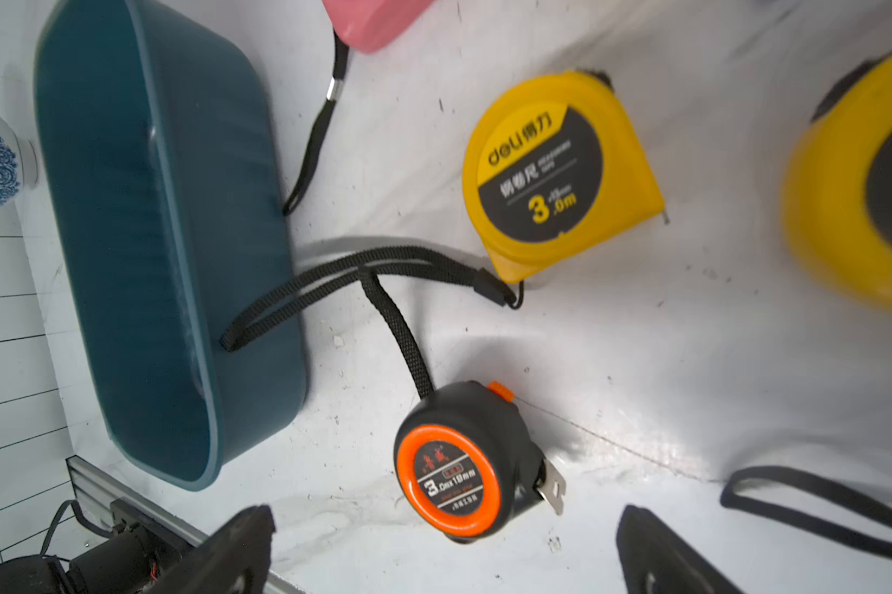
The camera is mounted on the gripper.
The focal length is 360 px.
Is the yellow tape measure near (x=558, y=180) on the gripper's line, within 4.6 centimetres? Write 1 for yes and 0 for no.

0

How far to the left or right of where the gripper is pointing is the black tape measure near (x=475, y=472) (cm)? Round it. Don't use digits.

right: one centimetre

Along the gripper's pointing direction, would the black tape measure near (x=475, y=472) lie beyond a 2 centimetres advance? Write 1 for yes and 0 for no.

1

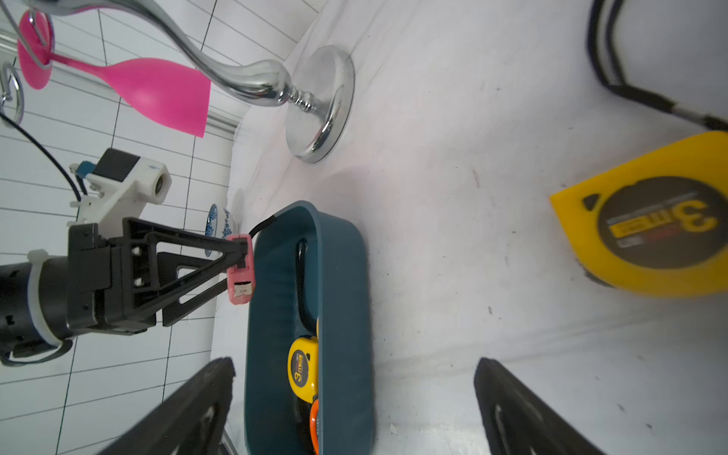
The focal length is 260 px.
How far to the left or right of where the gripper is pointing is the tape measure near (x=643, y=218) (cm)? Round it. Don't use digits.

right: twelve centimetres

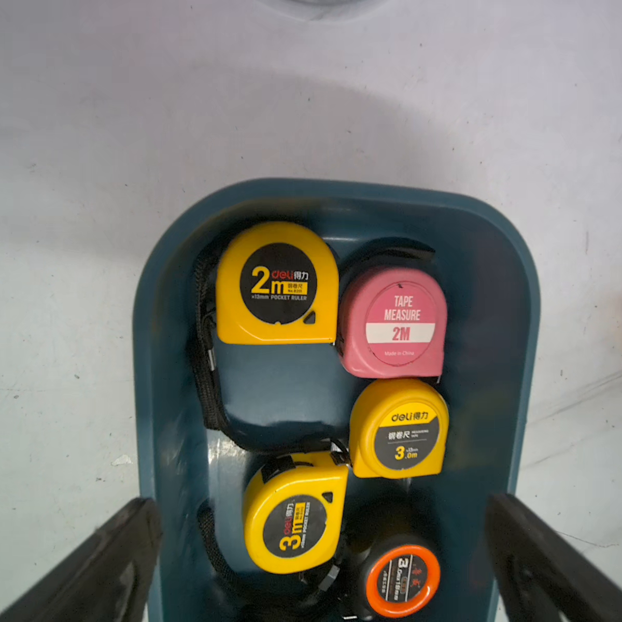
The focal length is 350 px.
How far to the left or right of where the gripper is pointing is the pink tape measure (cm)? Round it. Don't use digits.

right: five centimetres

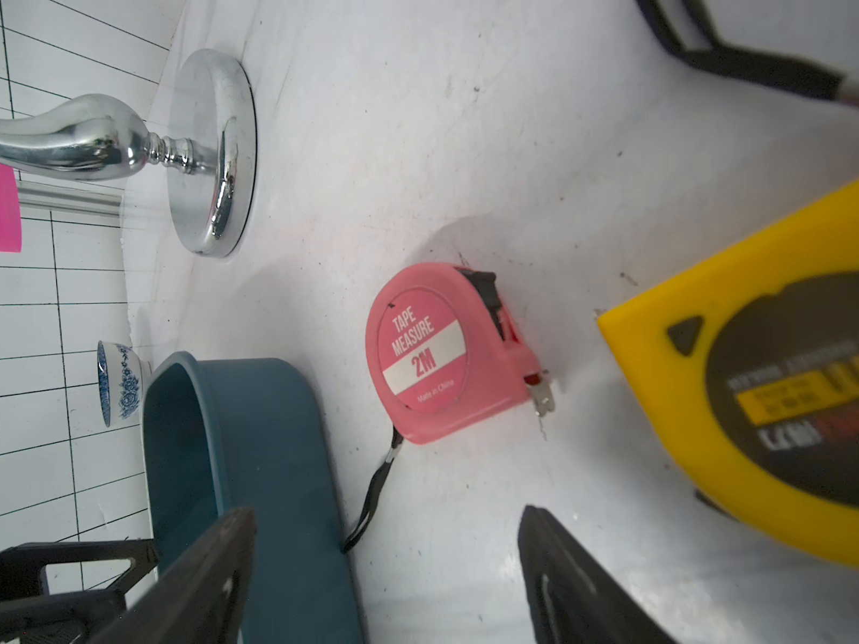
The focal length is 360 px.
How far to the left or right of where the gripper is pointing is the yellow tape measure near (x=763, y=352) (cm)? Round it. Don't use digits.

right: seven centimetres

